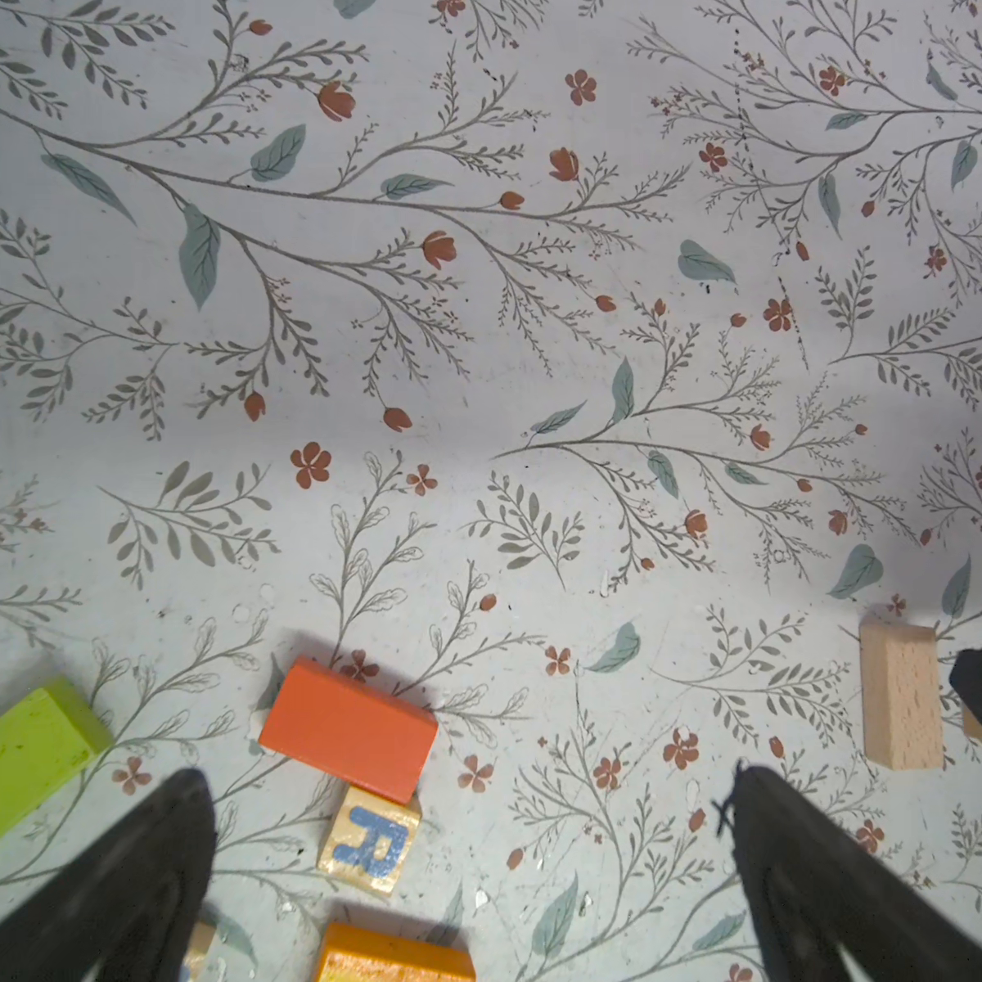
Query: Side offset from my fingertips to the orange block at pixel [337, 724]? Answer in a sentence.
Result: The left/right gap between the gripper fingers and the orange block at pixel [337, 724] measures 51 millimeters left.
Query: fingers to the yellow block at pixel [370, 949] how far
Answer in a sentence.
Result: Measured at the fingertips, my distance to the yellow block at pixel [370, 949] is 160 millimeters.
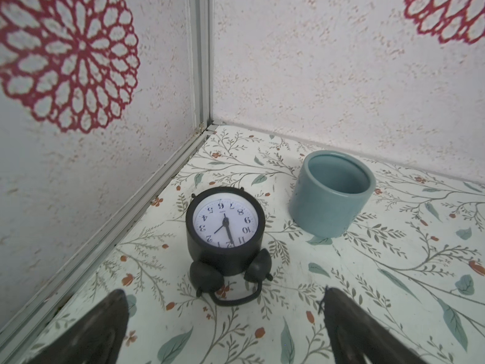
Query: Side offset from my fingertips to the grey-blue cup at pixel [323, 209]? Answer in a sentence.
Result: The left/right gap between the gripper fingers and the grey-blue cup measures 105 millimeters right.
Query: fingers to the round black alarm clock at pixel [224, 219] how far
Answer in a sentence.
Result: Measured at the fingertips, my distance to the round black alarm clock is 138 millimeters.
